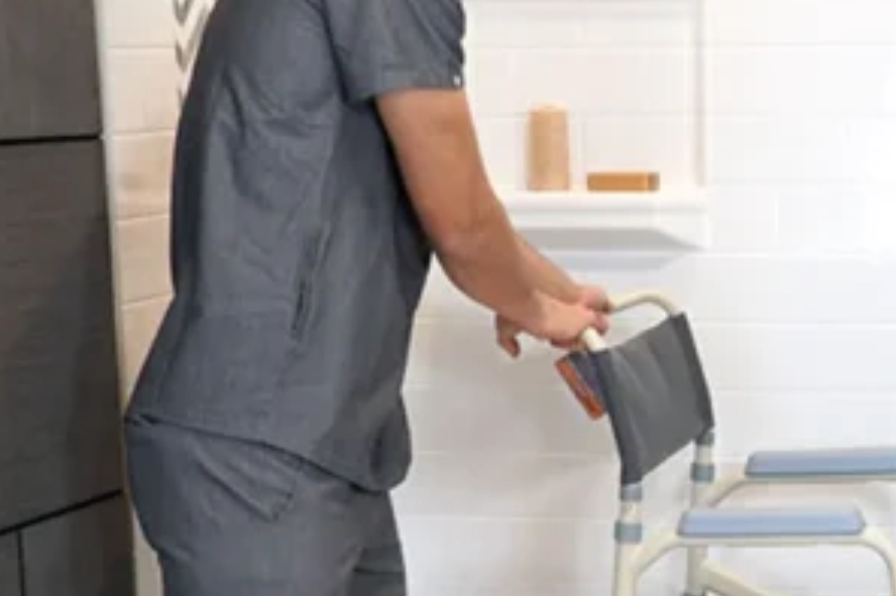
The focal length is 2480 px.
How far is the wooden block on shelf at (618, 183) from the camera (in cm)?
351.6
